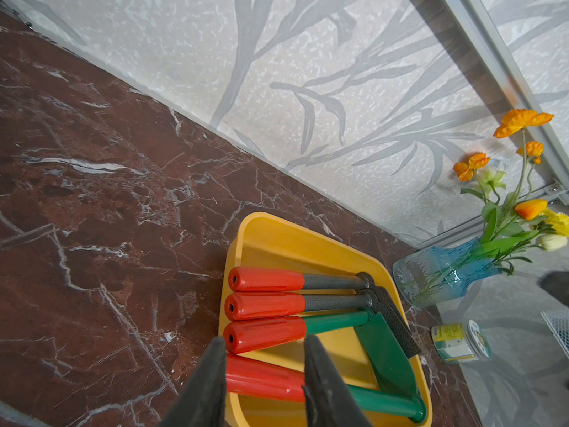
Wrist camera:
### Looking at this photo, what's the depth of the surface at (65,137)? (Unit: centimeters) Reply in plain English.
28.8 centimetres from the camera.

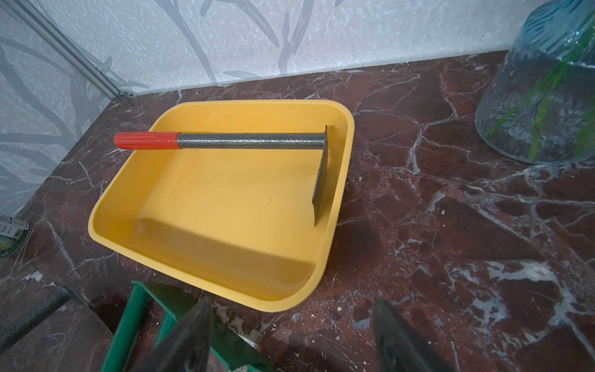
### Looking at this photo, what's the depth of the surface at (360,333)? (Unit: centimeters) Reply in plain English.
21.5 centimetres from the camera.

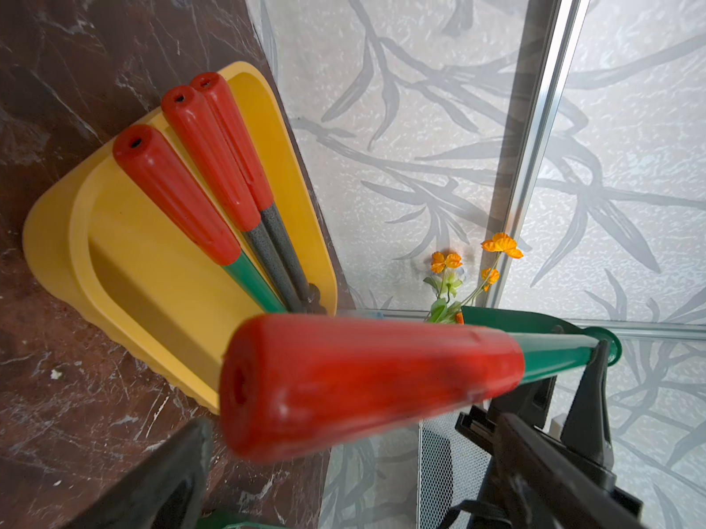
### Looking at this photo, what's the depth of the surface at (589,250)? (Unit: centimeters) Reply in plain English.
64.0 centimetres from the camera.

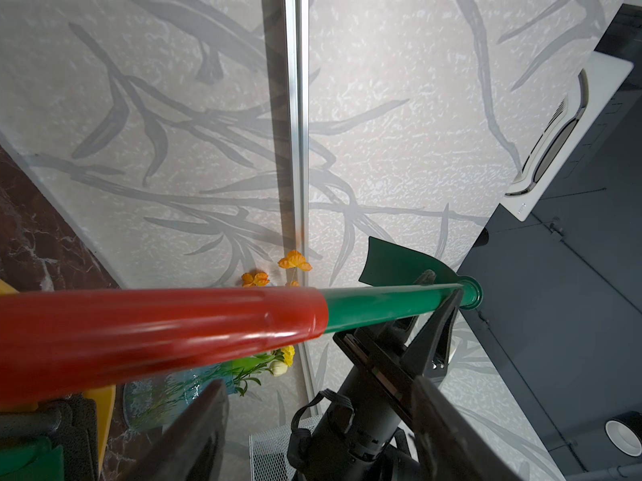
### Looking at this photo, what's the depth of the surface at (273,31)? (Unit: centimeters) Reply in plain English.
36.4 centimetres from the camera.

